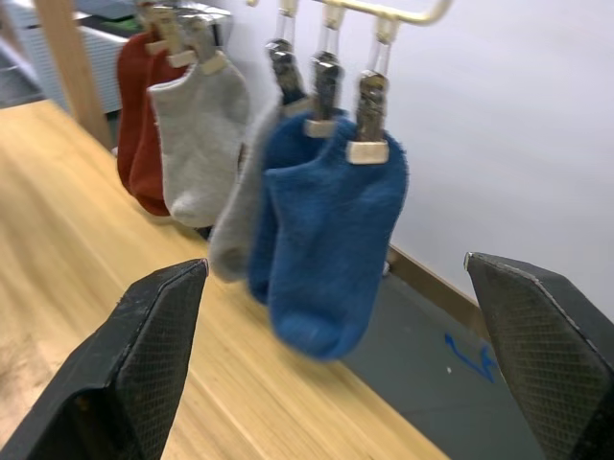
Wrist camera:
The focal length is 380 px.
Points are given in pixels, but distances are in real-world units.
- the spot at pixel (601, 315) → the spot at pixel (286, 73) length: 219 mm
- the spot at pixel (344, 384) distance to camera: 321 mm
- the spot at pixel (601, 315) depth value: 70 mm
- the spot at pixel (562, 445) camera range: 67 mm
- distance the spot at pixel (540, 343) to the spot at pixel (562, 445): 18 mm
- the spot at pixel (286, 73) camera distance: 242 mm
- closer one (the spot at pixel (487, 319), the spot at pixel (589, 404)): the spot at pixel (589, 404)
- depth of the spot at pixel (540, 343): 72 mm
